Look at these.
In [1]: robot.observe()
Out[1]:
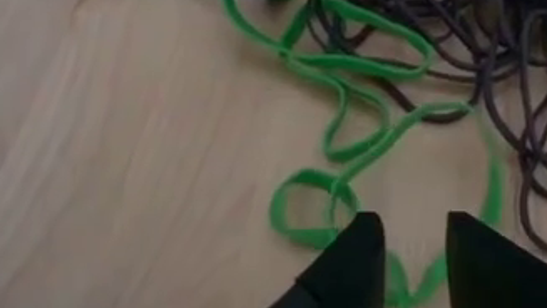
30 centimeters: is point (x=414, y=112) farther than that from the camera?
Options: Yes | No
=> No
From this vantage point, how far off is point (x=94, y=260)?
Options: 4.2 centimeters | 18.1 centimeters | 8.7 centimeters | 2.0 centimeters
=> 18.1 centimeters
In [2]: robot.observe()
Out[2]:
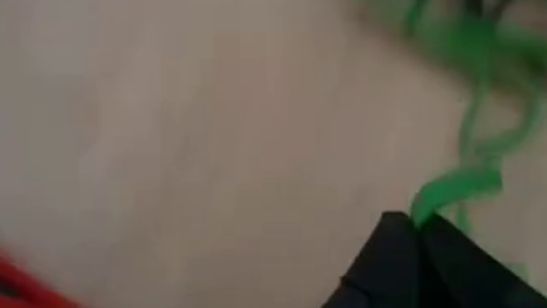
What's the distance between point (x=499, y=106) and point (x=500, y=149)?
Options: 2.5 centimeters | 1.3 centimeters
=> 1.3 centimeters
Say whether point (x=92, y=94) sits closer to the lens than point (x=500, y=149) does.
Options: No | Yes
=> No
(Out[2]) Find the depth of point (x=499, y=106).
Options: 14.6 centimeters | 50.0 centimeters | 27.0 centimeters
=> 14.6 centimeters
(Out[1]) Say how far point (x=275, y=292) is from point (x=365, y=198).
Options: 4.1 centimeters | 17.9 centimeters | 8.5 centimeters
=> 4.1 centimeters
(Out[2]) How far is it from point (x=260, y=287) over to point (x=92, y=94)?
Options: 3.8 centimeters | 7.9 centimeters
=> 7.9 centimeters
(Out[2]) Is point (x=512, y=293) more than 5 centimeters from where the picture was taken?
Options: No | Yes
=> Yes
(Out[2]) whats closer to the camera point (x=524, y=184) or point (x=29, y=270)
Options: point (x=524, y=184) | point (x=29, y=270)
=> point (x=524, y=184)
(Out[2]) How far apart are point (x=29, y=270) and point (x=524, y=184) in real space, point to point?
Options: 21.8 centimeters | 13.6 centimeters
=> 13.6 centimeters
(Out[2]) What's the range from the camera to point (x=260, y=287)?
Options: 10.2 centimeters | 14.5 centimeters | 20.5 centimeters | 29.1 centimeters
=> 14.5 centimeters
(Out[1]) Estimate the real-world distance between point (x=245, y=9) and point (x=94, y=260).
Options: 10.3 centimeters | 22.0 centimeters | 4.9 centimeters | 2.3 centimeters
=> 10.3 centimeters
